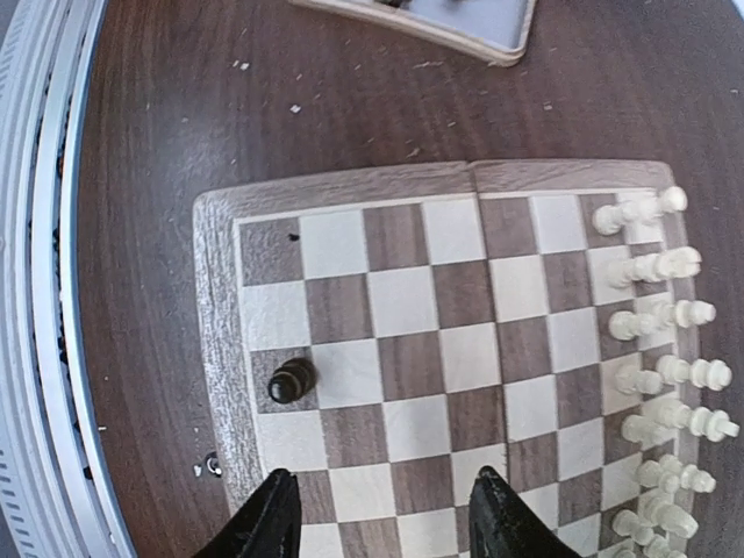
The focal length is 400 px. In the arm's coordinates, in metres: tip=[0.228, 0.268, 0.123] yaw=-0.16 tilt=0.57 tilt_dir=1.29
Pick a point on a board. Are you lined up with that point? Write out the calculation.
Board: pixel (443, 293)
Going straight down, the gripper lands at: (369, 421)
Offset right in the image: about 0.035 m
Offset up in the image: about 0.059 m
Image right, in the arm's axes = (cos(yaw), sin(yaw)) = (cos(-0.16), sin(-0.16)) = (0.987, -0.159)
Image up, in the arm's axes = (-sin(yaw), cos(yaw)) = (0.159, 0.987)
Move = offset right * image right + offset up * image up = 0.035 * (0.987, -0.159) + 0.059 * (0.159, 0.987) = (0.044, 0.053) m
Target = tip + move = (0.228, 0.268) + (0.044, 0.053) = (0.272, 0.321) m
Length of the move = sqrt(0.044^2 + 0.053^2) = 0.069 m
Lined up (within 0.02 m)? 0.069 >= 0.02, so no
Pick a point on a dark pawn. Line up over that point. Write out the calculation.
Dark pawn: pixel (293, 378)
Going straight down, the gripper lands at: (369, 421)
Offset right in the image: about -0.030 m
Offset up in the image: about 0.024 m
Image right, in the arm's axes = (cos(yaw), sin(yaw)) = (cos(-0.16), sin(-0.16)) = (0.987, -0.159)
Image up, in the arm's axes = (-sin(yaw), cos(yaw)) = (0.159, 0.987)
Move = offset right * image right + offset up * image up = -0.030 * (0.987, -0.159) + 0.024 * (0.159, 0.987) = (-0.026, 0.028) m
Target = tip + move = (0.228, 0.268) + (-0.026, 0.028) = (0.202, 0.296) m
Length of the move = sqrt((-0.026)^2 + 0.028^2) = 0.038 m
Lined up before moving (within 0.02 m)? 0.038 >= 0.02, so no
